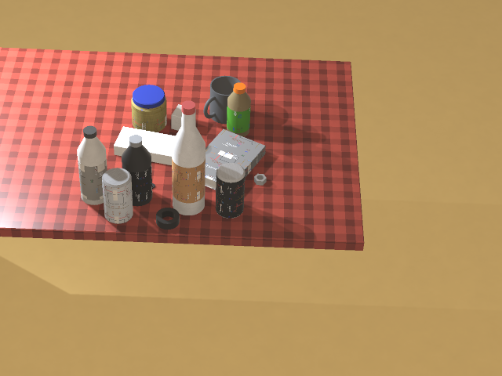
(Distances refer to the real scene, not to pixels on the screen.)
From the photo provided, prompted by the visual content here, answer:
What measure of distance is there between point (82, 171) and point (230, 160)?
1.211 feet

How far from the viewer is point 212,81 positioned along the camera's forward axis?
2.901m

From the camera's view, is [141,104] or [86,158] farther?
[141,104]

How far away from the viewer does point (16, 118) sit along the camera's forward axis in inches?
114.53

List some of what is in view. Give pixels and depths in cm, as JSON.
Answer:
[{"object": "can", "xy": [230, 190], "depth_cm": 260.8}, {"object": "bottle", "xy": [91, 167], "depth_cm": 260.8}]

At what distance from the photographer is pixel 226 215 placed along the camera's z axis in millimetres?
2663

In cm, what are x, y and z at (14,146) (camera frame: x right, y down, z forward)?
(-58.3, -10.2, 283.0)

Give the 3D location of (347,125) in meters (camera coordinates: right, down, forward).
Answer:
(0.246, -0.160, 2.935)

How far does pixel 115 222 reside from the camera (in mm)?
2638

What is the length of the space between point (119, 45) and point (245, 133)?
1.776 m

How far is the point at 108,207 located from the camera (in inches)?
102.90

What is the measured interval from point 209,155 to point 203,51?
70.78 inches

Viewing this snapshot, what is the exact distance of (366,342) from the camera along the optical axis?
3476 mm

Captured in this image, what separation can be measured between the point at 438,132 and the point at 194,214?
1.759 m

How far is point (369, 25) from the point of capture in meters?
4.696

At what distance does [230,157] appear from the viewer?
278.7 cm

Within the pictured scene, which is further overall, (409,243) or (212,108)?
(409,243)

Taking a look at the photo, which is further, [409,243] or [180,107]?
[409,243]
